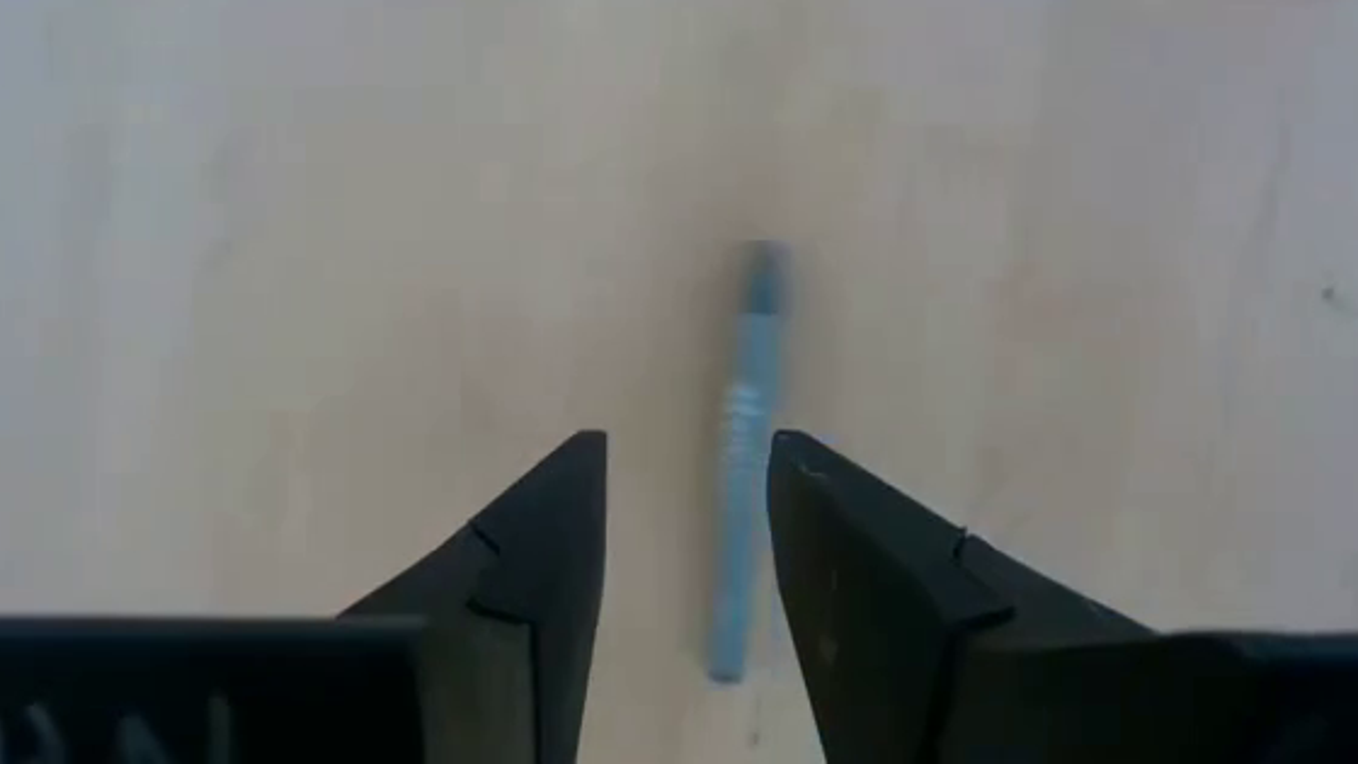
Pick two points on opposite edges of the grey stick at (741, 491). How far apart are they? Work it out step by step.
True size ≈ 9.2 cm
Endpoints: (723, 683), (766, 243)
Size in pixels = √((766 − 723)² + (683 − 243)²) = 442 px
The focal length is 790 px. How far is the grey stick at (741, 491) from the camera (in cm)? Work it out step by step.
Distance = focal length × true size / size in pixels = 790 × 9.2 / 442 = 16.4 cm
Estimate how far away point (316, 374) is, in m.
0.168
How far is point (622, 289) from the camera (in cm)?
16.1
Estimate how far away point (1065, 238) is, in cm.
15.2
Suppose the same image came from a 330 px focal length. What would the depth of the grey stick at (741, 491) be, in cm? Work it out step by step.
Distance = focal length × true size / size in pixels = 330 × 9.2 / 442 = 6.9 cm
